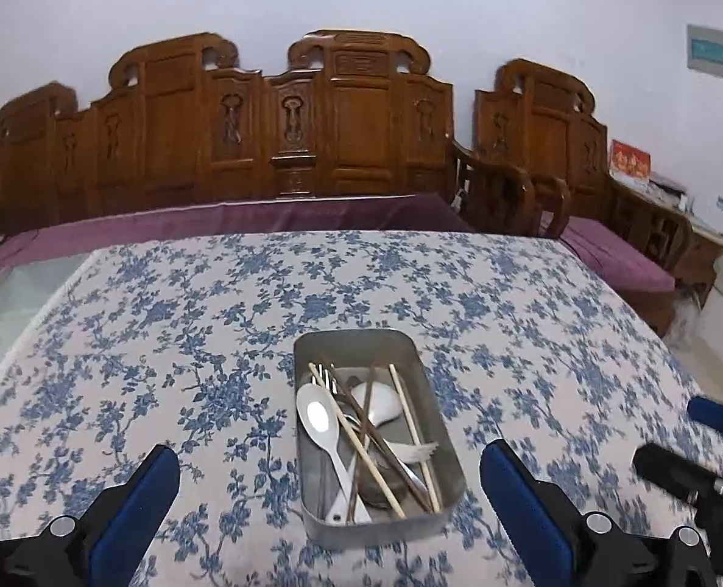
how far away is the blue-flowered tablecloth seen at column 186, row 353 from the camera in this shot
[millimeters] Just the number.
408
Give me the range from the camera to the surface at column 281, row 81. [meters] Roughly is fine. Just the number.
1.18
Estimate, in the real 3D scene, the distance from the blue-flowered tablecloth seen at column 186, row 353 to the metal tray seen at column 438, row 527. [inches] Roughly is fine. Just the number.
13
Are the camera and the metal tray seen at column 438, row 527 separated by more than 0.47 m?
no
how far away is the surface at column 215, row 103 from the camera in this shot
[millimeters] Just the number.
1168
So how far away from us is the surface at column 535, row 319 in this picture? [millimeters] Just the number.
529
